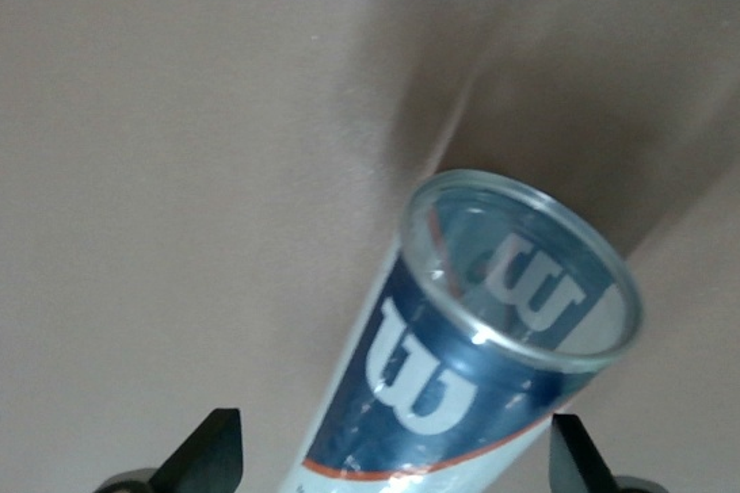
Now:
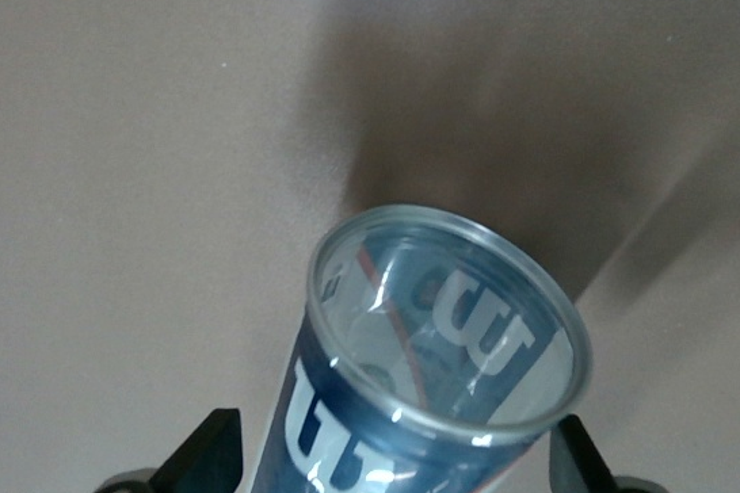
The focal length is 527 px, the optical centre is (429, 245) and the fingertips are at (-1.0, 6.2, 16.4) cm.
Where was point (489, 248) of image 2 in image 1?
[547, 213]
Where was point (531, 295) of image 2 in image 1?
[584, 256]
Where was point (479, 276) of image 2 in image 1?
[534, 240]
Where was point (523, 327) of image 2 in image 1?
[573, 285]
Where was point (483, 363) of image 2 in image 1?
[531, 320]
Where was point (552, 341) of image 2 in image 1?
[602, 297]
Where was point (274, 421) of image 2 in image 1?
[352, 362]
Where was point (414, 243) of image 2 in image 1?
[479, 207]
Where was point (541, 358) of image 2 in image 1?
[591, 312]
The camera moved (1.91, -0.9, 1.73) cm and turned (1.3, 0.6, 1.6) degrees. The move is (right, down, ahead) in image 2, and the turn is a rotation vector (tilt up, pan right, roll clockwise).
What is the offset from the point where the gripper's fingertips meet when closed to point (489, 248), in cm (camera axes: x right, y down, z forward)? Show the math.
Same point in image 1: (547, 213)
Lens distortion: small
Without the rotation = (547, 213) rotated by (-1.3, -0.6, -1.6) degrees = (540, 222)
Disparity in x = 540 − 489 = 51 px
Pixels from centre = 540 − 429 = 111 px
Depth = (focal length × move right − pixels from centre × move ahead) / disparity = (527 × 1.91 − 111 × 1.73) / 51 = (1006.57 − 192.03) / 51 = 814.54 / 51 = 16.0 cm
Right of the camera = (x − centre x) × depth / focal length = (489 − 429) × 16.0 / 527 = 1.8 cm
Down from the camera = (y − centre y) × depth / focal length = (248 − 245) × 16.0 / 527 = 0.1 cm
Offset = (right, down, depth) − fingertips = (1.8, 0.1, 16.0) − (-1.0, 6.2, 16.4) = (2.8, -6.1, -0.4) cm
Is that point where the fingertips would close? no
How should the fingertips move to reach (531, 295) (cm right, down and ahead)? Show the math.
Same point in image 1: (584, 256)
Lens distortion: small
Without the rotation = (584, 256) rotated by (-1.3, -0.6, -1.6) degrees = (579, 264)
Disparity in x = 579 − 531 = 48 px
Pixels from centre = 579 − 429 = 150 px
Depth = (focal length × move right − pixels from centre × move ahead) / disparity = (527 × 1.91 − 150 × 1.73) / 48 = (1006.57 − 259.5) / 48 = 747.07 / 48 = 15.6 cm
Right of the camera = (x − centre x) × depth / focal length = (531 − 429) × 15.6 / 527 = 3.0 cm
Down from the camera = (y − centre y) × depth / focal length = (295 − 245) × 15.6 / 527 = 1.5 cm
Offset = (right, down, depth) − fingertips = (3.0, 1.5, 15.6) − (-1.0, 6.2, 16.4) = (4.0, -4.7, -0.8) cm
Is that point where the fingertips would close? no
